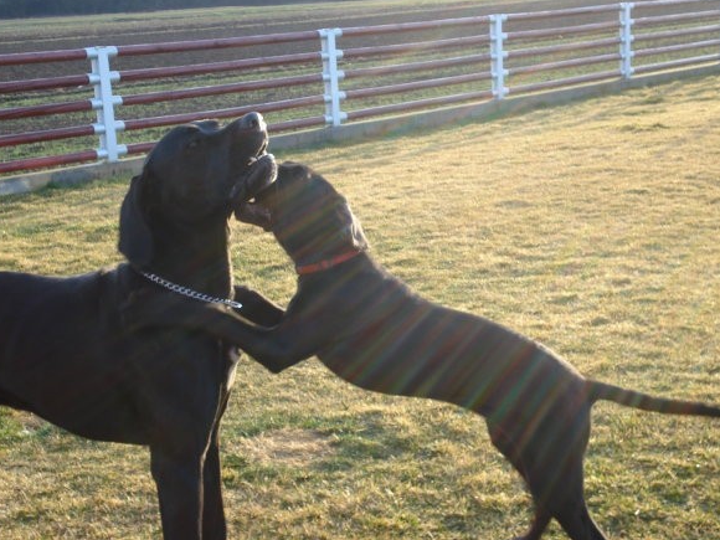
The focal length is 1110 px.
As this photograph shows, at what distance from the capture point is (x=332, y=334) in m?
3.66

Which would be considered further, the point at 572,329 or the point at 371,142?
the point at 371,142

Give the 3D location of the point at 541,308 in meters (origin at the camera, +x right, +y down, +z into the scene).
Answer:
(1.03, 0.22, 6.26)

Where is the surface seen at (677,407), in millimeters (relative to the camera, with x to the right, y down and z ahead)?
(992, 431, 3470)

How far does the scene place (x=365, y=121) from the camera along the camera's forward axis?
46.3 feet

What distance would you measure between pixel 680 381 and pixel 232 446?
2.07 m

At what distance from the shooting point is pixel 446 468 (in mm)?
4345

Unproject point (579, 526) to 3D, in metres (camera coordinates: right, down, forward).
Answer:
(0.68, 0.79, 3.42)

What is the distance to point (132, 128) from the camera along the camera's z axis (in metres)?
11.9

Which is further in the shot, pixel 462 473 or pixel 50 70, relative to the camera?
pixel 50 70

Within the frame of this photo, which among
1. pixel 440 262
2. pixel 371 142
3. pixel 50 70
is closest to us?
pixel 440 262

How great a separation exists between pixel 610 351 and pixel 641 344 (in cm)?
20

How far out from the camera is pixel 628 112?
14.7 metres

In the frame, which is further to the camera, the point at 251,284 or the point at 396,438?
the point at 251,284

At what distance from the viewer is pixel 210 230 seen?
138 inches

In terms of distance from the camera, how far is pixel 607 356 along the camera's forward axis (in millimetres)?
5463

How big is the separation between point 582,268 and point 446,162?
4.53m

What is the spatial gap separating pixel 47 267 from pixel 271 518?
397 centimetres

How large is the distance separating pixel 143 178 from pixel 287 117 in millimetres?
12124

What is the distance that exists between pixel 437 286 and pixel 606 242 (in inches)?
62.3

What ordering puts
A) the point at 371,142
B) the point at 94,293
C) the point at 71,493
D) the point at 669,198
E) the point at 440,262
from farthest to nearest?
the point at 371,142
the point at 669,198
the point at 440,262
the point at 71,493
the point at 94,293

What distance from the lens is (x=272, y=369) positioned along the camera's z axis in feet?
11.6

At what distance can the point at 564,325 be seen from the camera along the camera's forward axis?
594 cm
